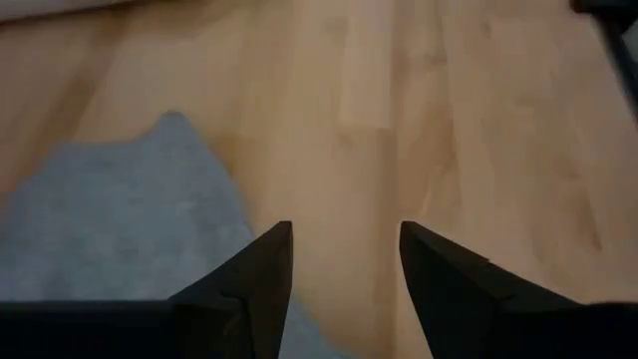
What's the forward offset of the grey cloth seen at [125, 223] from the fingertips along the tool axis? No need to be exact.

10 cm

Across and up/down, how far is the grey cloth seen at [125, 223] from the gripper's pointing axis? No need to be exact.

15 cm to the left and 5 cm down

